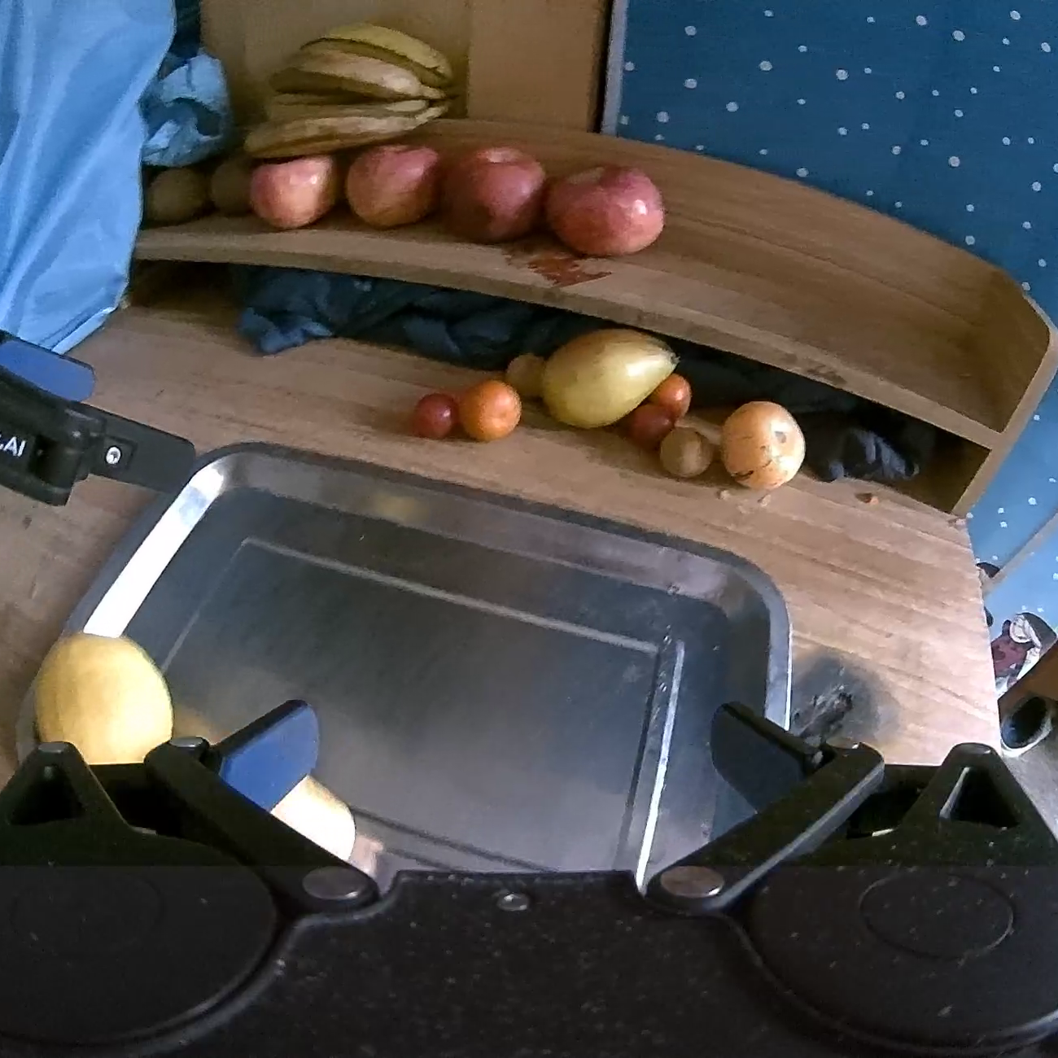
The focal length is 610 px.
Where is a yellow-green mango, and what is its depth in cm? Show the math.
Pixel: (605, 378)
Opposite edges: (578, 336), (631, 411)
Apparent span = √((631 - 578)² + (411 - 336)²) = 92 px
Physical span ≈ 4.7 cm
Distance from the camera = focal length · physical span / apparent span = 610 · 4.7 / 92 = 31.2 cm
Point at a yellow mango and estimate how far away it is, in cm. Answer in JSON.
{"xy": [100, 698], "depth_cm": 16.3}
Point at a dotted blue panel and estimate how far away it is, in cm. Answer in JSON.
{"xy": [913, 163], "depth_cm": 25.6}
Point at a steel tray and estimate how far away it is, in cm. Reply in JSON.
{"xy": [768, 618], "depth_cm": 23.2}
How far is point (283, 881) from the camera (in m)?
0.054
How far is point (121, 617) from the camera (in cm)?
23.5
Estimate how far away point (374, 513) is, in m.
0.276
